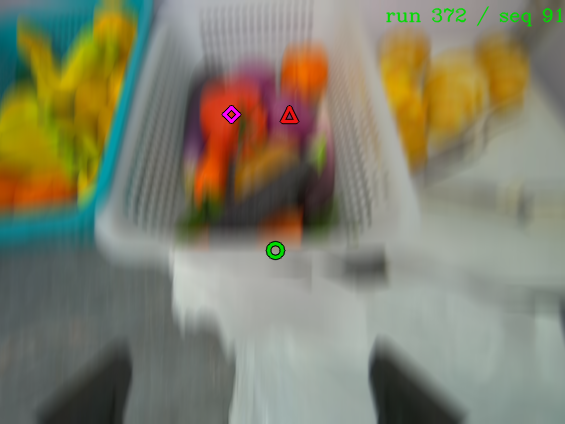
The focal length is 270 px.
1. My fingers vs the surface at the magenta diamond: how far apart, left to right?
left by 0.5 inches
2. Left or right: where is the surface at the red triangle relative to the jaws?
right
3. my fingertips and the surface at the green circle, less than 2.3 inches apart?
no
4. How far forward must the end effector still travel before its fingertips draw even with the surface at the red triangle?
about 10.9 inches
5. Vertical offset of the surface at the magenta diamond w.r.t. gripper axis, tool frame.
up by 1.8 inches
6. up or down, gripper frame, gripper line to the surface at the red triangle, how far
up by 1.5 inches
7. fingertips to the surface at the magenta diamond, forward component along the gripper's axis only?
about 9.2 inches
